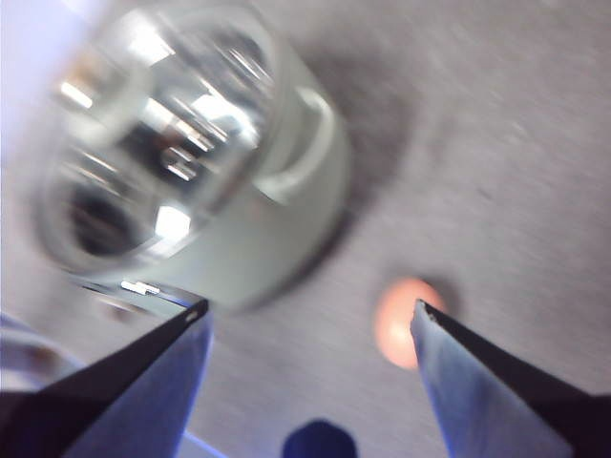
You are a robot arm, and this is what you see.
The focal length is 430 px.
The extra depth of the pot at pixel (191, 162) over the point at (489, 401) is 35.0 cm.
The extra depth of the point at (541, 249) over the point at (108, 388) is 23.0 cm.
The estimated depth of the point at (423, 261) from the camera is 32.7 cm.
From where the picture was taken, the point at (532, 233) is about 29.9 cm away.
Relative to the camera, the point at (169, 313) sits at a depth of 32.0 cm.
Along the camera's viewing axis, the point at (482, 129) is 34.3 cm out.
